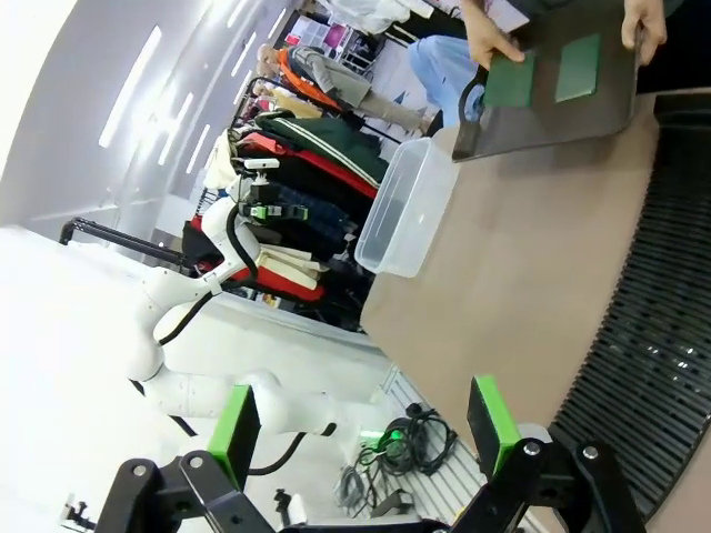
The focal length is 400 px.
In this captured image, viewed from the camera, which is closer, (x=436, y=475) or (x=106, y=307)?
(x=436, y=475)

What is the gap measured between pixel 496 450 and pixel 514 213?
0.629 meters

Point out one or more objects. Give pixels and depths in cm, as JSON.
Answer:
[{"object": "rack", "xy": [656, 333], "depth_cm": 33.8}]

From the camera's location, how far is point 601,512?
0.237 ft

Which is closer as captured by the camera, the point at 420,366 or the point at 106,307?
the point at 420,366

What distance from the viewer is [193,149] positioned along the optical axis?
4832mm

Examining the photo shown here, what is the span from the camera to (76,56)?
5.177 ft

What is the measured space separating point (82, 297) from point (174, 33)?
8.058 ft

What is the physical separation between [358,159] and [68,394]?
1.705 meters

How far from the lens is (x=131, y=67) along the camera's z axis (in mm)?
2256

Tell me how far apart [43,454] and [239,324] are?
1112 millimetres

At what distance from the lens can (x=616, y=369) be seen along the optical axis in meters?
0.371

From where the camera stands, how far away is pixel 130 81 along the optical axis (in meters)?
2.345

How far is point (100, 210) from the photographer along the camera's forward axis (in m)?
2.711

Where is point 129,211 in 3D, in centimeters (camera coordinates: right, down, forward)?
(-223.0, -61.9, 348.9)

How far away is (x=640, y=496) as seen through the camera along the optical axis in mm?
278

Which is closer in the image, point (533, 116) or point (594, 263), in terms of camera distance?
point (594, 263)

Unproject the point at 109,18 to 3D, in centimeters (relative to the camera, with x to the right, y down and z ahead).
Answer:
(-145.5, -151.0, 169.4)
